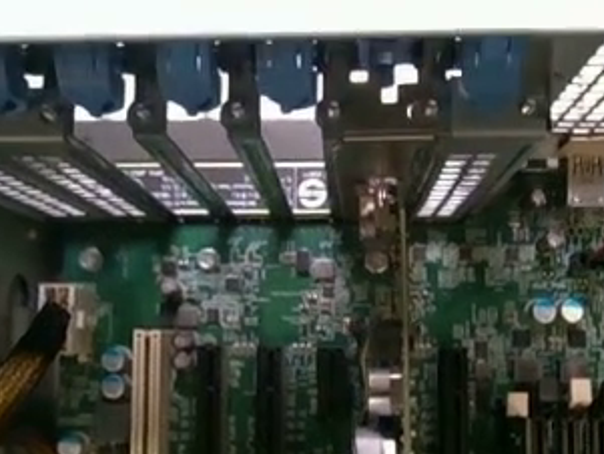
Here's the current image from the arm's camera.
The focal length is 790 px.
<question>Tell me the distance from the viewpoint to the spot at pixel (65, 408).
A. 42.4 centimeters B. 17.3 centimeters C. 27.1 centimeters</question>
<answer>C</answer>
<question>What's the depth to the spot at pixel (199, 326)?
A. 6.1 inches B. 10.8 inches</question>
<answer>B</answer>
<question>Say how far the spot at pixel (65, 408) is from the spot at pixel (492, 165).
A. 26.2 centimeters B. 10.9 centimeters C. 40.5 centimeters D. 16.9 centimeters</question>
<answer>D</answer>
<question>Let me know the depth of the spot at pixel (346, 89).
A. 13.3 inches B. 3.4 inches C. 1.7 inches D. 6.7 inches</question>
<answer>D</answer>
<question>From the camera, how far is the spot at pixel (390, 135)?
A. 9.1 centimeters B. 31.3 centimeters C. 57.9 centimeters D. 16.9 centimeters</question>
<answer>D</answer>
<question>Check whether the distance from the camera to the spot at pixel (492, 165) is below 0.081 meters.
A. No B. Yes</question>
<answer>A</answer>
